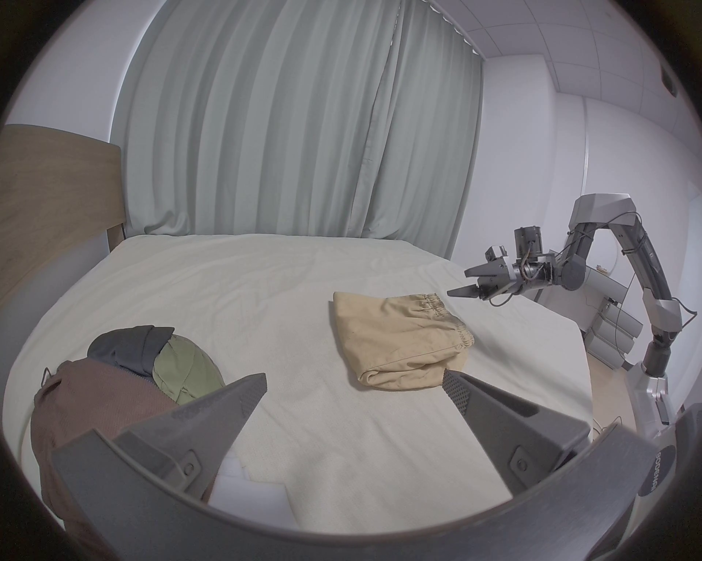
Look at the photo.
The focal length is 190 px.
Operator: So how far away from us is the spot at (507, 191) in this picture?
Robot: 1.49 meters
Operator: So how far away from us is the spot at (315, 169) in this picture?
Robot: 1.03 meters
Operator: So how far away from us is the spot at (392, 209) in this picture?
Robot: 1.44 meters
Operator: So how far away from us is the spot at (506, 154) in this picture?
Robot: 1.39 meters
